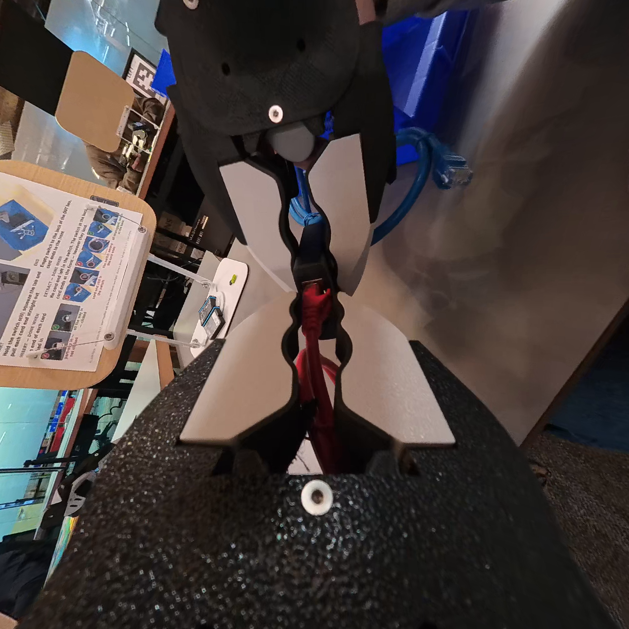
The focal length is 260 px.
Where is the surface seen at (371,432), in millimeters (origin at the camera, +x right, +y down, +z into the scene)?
(14, 30, 66)

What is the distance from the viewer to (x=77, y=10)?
2471mm

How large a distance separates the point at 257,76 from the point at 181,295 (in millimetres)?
2471

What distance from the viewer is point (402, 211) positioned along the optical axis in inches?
6.27

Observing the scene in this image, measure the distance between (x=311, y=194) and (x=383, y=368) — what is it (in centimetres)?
9.2

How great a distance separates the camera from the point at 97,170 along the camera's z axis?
186.2 centimetres

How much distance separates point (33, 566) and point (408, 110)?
6.817 ft

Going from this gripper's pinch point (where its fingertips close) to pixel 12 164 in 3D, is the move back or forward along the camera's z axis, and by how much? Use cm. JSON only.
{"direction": "forward", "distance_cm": 26.8}

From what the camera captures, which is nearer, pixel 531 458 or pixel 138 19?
pixel 531 458

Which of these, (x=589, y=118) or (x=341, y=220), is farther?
(x=589, y=118)

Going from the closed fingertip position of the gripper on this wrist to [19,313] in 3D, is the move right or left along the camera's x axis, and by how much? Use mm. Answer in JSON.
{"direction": "left", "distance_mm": 410}

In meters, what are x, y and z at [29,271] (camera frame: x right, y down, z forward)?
(-0.414, -0.062, 0.384)

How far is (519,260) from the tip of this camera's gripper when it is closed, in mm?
140

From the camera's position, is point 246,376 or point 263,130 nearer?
point 246,376

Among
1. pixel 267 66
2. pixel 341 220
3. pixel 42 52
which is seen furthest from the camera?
pixel 42 52

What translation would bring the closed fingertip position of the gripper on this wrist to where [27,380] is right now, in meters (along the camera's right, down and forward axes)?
(-0.384, 0.098, 0.209)

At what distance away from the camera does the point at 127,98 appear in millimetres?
1305

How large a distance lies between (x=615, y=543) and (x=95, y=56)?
467.9 cm

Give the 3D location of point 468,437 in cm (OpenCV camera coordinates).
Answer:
(3.8, 3.0, 6.4)

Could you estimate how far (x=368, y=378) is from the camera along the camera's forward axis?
80mm

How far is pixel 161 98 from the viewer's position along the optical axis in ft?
6.719

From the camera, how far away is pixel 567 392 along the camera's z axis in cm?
14.6

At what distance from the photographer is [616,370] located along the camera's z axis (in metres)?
0.219

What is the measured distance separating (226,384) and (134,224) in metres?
0.517

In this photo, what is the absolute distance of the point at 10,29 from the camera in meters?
0.968

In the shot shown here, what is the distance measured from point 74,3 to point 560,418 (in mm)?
4452

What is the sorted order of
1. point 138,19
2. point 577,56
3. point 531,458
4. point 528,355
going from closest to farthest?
point 528,355 → point 577,56 → point 531,458 → point 138,19
